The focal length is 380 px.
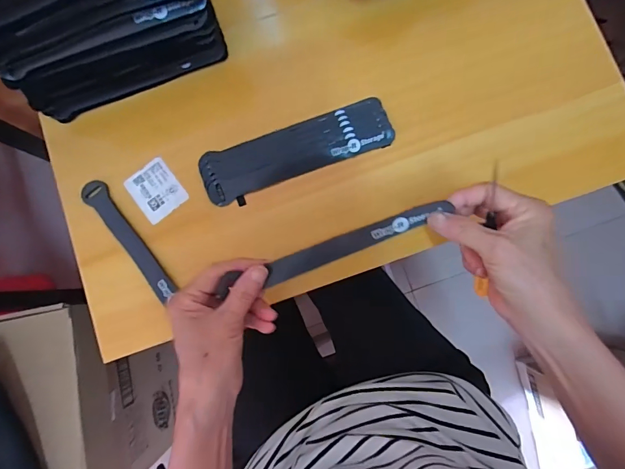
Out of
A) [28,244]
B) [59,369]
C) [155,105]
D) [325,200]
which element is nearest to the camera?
[325,200]

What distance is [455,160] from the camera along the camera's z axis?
389 mm

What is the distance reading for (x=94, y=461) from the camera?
538 mm

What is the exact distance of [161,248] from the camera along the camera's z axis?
396 mm

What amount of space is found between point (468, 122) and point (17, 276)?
1.121 metres

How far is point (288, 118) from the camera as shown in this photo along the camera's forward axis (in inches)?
16.77

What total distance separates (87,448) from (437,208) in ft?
1.848

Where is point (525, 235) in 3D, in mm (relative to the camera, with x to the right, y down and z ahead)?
(153, 1, 275)

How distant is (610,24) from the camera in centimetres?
100.4

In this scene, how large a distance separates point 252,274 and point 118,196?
0.206 m

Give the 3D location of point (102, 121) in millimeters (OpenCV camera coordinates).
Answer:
(-232, -124, 421)

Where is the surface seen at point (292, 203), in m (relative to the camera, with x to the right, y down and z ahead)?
(-0.021, -0.033, 0.396)

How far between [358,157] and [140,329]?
0.292 metres

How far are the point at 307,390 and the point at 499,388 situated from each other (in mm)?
518

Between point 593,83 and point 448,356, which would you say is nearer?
point 593,83

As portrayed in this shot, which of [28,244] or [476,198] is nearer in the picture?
[476,198]

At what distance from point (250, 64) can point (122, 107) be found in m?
0.150

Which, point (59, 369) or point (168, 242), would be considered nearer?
point (168, 242)

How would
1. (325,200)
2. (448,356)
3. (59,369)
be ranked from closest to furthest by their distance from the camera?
1. (325,200)
2. (448,356)
3. (59,369)

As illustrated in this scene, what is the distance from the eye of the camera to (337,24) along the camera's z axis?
42.3 cm

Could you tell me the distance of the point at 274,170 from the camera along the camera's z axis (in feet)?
1.326

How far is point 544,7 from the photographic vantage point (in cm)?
41.0

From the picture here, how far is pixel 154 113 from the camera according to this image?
428 millimetres
